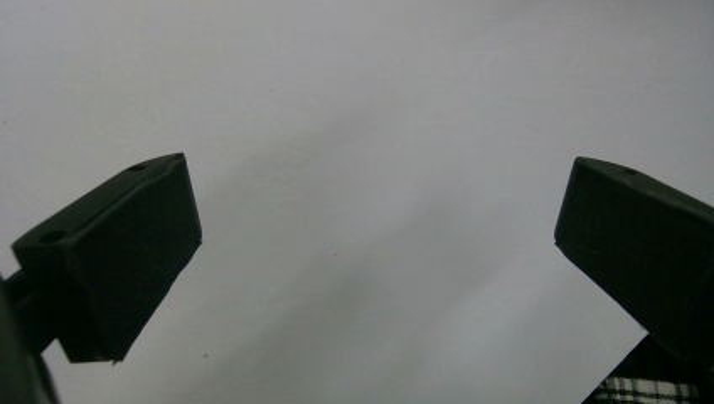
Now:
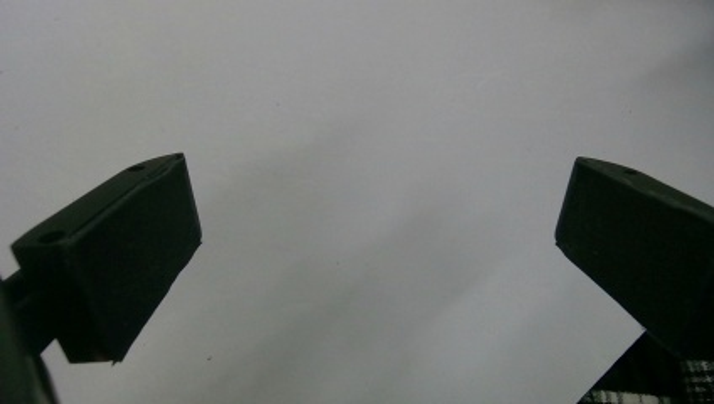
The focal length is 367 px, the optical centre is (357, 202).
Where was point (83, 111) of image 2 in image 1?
[73, 104]
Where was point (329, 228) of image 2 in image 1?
[328, 218]
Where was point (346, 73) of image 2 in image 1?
[343, 56]
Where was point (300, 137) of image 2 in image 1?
[297, 124]
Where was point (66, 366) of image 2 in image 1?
[67, 365]
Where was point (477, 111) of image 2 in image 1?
[481, 93]
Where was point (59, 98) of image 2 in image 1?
[48, 91]
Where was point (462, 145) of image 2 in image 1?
[465, 129]
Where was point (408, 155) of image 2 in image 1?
[409, 141]
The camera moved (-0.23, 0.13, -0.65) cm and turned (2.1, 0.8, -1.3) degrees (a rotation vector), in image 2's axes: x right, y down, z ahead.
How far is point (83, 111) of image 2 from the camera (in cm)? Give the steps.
In image 1: (73, 104)
Lens distortion: small
With the camera's turn undone = (73, 104) rotated by (-2.1, -0.8, 1.3) degrees = (70, 111)
Shift in x = 70 − 83 = -13 px
Pixels from centre = 70 − 357 = -287 px
Depth = (focal length × move right − pixels from centre × move ahead) ÷ shift = (367 × (-0.23) − (-287) × (-0.65)) ÷ (-13) = (-84.41 − 186.55) ÷ (-13) = -270.96 ÷ (-13) = 20.8 cm
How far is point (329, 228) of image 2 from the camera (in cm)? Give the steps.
In image 1: (328, 218)
Lens distortion: small
With the camera's turn undone = (328, 218) rotated by (-2.1, -0.8, 1.3) degrees = (322, 231)
Shift in x = 322 − 329 = -7 px, too small to triangulate
Depth ≈ 17.5 cm
